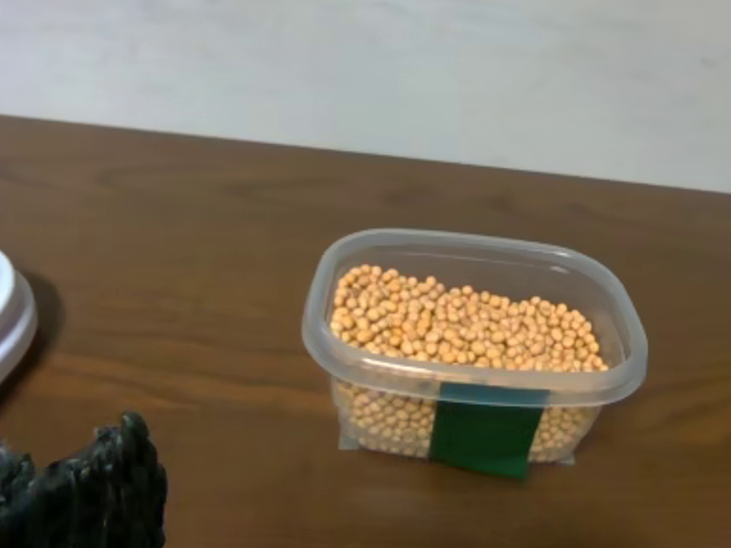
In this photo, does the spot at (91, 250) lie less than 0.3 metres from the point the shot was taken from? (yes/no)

No

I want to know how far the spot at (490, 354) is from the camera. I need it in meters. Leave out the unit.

0.282

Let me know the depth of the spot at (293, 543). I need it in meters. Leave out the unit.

0.264

